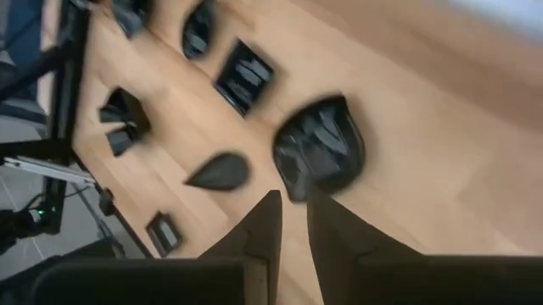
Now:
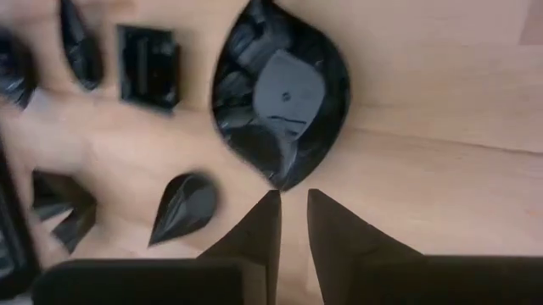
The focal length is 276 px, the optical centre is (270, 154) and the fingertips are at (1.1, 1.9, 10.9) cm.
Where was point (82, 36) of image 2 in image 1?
[205, 21]
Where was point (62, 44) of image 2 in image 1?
[187, 15]
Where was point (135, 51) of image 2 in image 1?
[240, 60]
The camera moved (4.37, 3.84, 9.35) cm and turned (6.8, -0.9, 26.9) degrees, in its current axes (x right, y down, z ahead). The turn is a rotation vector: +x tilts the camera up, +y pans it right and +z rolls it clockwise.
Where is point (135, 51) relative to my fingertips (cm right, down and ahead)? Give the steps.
In image 1: (240, 60)
Lens distortion: small
With the camera's turn undone = (240, 60) rotated by (-6.8, 0.9, -26.9) degrees = (214, 116)
Parallax in x = 214 - 135 = 79 px
Pixels from centre = 214 - 270 = -56 px
Depth = (focal length · move right - pixels from centre · move ahead) / parallax = (276 · 4.37 - (-56) · 9.35) / 79 = (1206.12 - (-523.6)) / 79 = 1729.72 / 79 = 21.9 cm
Right of the camera ≈ -10.8 cm
Down from the camera ≈ -8.3 cm
From the fingertips = (right, down, depth) - fingertips = (-10.8, -8.3, 21.9) - (1.1, 1.9, 10.9) = (-11.9, -10.2, 11.0) cm
Would the fingertips close on that exact spot? no
